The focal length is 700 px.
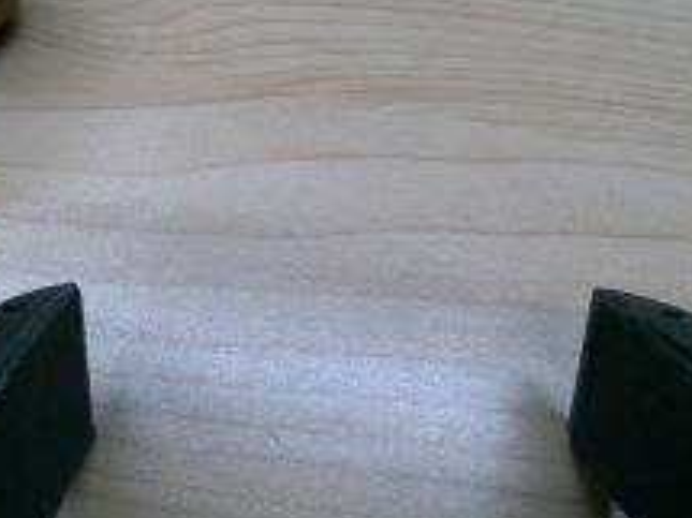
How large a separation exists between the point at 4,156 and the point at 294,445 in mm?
75

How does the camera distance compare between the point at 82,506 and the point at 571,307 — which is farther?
the point at 571,307

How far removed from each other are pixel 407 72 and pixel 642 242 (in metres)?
0.054

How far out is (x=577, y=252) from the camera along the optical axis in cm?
12.2

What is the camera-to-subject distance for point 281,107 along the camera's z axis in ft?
0.441

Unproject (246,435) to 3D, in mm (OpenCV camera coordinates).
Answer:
(-15, 26, 100)

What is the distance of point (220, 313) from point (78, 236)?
29 millimetres

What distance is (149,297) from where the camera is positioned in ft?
0.363

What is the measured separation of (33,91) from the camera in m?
0.132

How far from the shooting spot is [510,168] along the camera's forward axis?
0.131 meters

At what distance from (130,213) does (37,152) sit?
0.91 inches

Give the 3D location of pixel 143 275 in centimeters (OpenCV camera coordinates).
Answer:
(-3.4, 0.3, 11.3)

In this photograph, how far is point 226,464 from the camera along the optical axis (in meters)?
0.098

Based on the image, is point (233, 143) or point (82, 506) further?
point (233, 143)

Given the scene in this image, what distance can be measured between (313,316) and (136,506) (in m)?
0.039

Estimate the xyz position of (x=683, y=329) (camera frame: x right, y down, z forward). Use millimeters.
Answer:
(37, 8, 82)

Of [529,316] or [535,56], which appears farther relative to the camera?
[535,56]

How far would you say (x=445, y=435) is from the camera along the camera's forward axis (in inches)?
4.05

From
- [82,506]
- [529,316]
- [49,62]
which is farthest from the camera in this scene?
[49,62]

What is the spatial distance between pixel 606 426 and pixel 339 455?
3.6cm

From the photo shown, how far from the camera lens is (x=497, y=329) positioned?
0.113m

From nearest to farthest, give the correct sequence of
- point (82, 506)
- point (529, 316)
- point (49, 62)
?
point (82, 506)
point (529, 316)
point (49, 62)

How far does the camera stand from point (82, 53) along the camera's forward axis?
0.454 ft
